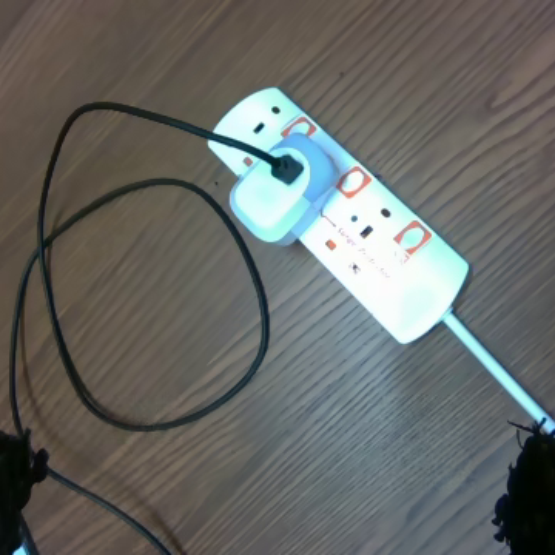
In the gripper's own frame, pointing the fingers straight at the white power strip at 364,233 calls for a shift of 0.055 metres to the right and 0.039 metres down.
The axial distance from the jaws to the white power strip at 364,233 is 0.233 metres.
